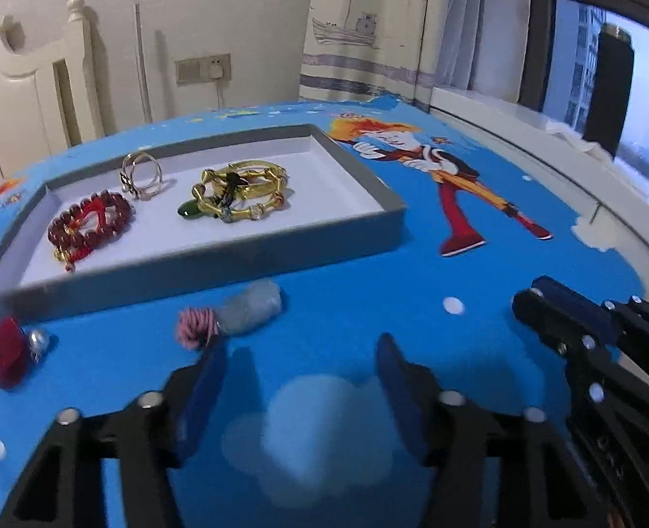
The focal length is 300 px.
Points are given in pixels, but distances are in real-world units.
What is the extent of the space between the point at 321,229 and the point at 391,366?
0.270ft

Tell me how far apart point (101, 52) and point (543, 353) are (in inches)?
44.41

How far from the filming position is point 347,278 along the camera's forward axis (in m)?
0.172

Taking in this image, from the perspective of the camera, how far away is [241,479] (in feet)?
0.290

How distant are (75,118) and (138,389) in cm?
98.4

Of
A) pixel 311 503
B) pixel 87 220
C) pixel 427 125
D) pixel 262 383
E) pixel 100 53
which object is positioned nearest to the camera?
pixel 311 503

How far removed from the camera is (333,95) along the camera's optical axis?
65.3 centimetres

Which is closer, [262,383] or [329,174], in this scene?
[262,383]

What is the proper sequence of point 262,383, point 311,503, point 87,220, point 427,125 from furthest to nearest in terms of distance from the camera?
point 427,125
point 87,220
point 262,383
point 311,503

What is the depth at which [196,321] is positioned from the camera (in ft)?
0.417

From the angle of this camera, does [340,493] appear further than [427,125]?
No

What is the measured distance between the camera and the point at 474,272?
0.604 ft

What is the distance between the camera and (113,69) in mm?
604

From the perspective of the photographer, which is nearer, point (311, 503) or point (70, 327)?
point (311, 503)

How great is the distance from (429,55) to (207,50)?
0.677 m

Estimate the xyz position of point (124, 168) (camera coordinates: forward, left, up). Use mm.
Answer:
(208, 170, 83)

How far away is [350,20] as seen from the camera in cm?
54.2

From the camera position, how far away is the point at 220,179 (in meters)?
0.223

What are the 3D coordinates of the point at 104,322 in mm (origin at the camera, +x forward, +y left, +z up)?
(132, 121, -32)

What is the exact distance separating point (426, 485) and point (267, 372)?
8.4 centimetres

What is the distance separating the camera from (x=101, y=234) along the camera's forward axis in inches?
6.76

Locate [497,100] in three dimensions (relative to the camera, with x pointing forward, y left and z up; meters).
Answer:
(0.536, -0.404, 0.370)

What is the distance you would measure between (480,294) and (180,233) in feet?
0.659
